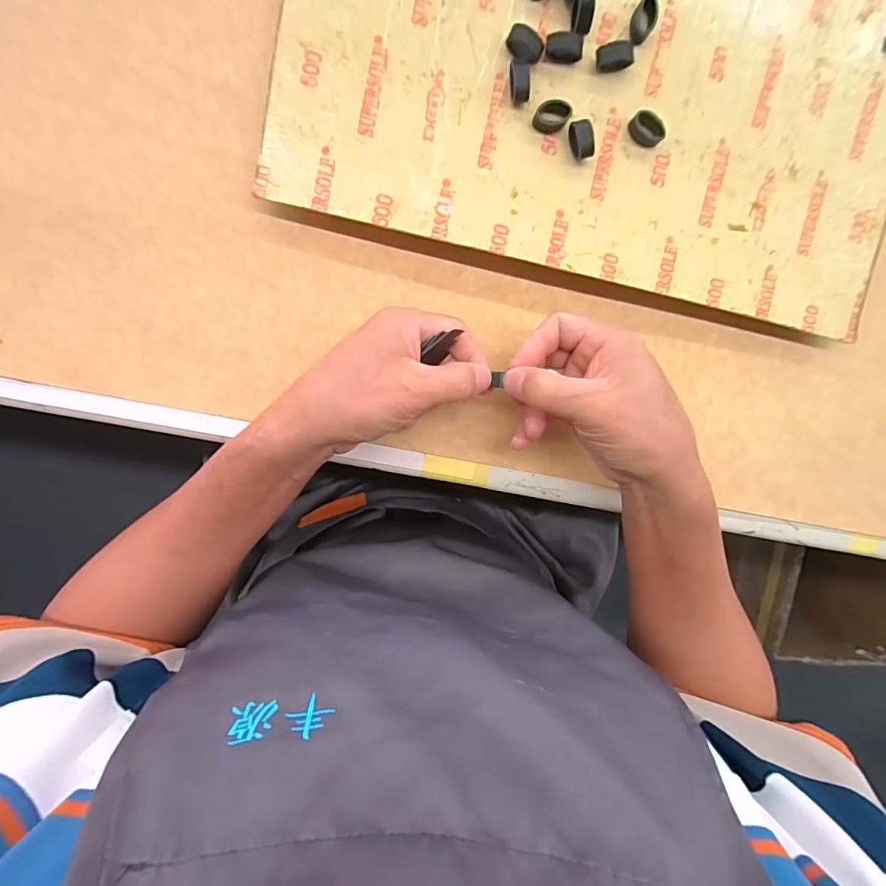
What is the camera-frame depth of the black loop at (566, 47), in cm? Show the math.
Edges: (544, 47), (583, 47)
True span across the line of sight ≈ 2.2 cm
Span in pixels = 583 − 544 = 39 px
Focal length ≈ 460 px
Depth = focal length × true span / span in pixels = 460 × 2.2 / 39 = 25.9 cm
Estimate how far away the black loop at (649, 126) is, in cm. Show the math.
Edges: (633, 115), (660, 142)
True span across the line of sight ≈ 2.3 cm
Span in pixels = √((660 − 633)² + (142 − 115)²) = 38 px
Depth = focal length × true span / span in pixels = 460 × 2.3 / 38 = 27.8 cm
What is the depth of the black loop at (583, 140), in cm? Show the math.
Edges: (579, 120), (584, 160)
True span across the line of sight ≈ 2.4 cm
Span in pixels = √((584 − 579)² + (160 − 120)²) = 40 px
Depth = focal length × true span / span in pixels = 460 × 2.4 / 40 = 27.6 cm
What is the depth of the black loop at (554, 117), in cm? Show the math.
Edges: (533, 117), (571, 116)
True span across the line of sight ≈ 2.3 cm
Span in pixels = √((571 − 533)² + (117 − 116)²) = 38 px
Depth = focal length × true span / span in pixels = 460 × 2.3 / 38 = 27.8 cm
